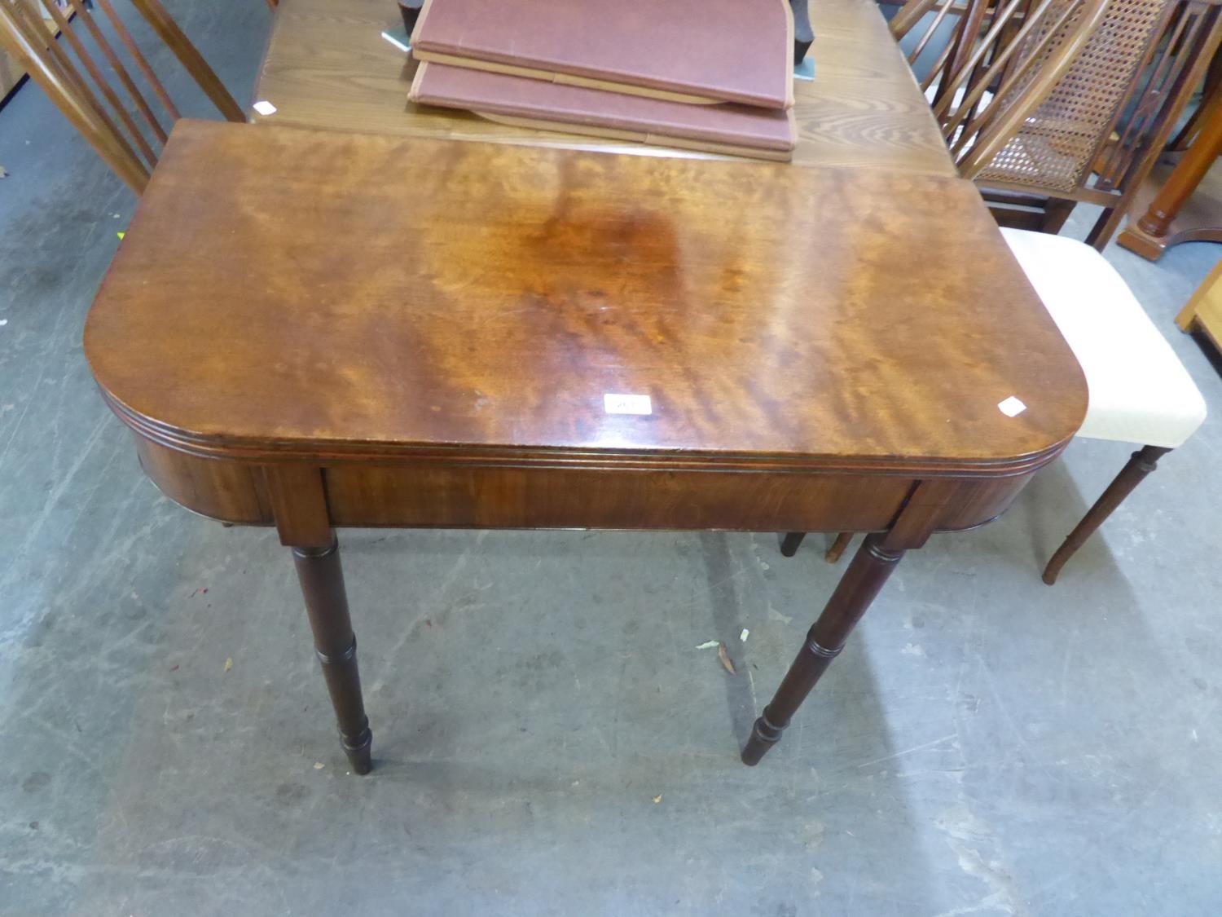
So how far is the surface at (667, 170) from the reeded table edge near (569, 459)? 0.441 m
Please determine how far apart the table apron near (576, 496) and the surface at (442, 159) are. 0.435 m
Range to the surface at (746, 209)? 1.146 m
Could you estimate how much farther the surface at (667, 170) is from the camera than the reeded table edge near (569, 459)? 0.278 m
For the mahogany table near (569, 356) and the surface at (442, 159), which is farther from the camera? The surface at (442, 159)
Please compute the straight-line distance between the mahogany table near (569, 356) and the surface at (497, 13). 0.568 m
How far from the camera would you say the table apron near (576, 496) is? 0.960 m
